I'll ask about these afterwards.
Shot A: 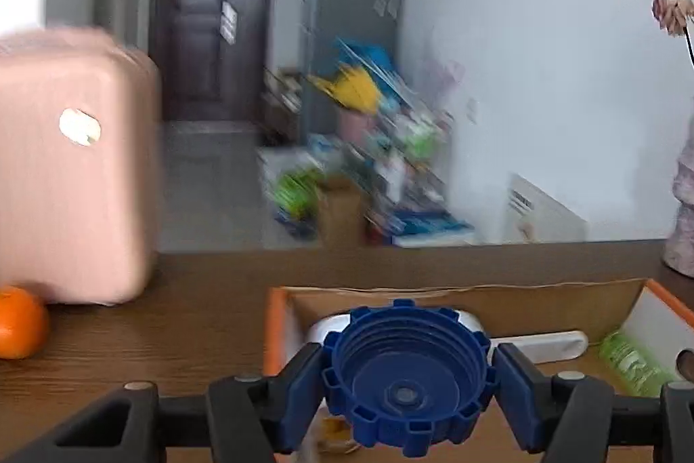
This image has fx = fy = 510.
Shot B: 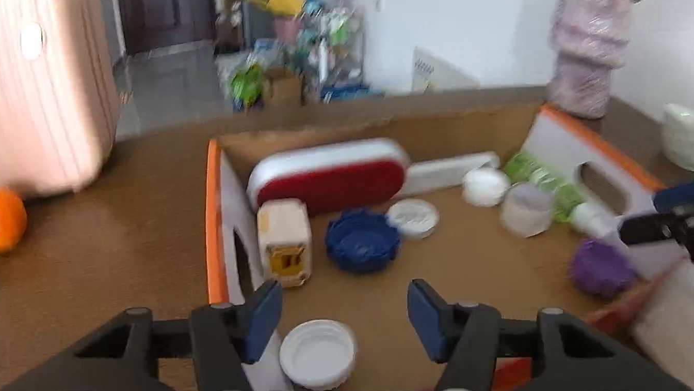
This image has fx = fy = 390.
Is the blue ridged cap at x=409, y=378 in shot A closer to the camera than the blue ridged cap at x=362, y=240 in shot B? yes
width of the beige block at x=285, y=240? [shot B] 3.4 centimetres
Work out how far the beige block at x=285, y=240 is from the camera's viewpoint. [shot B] 24.0 centimetres
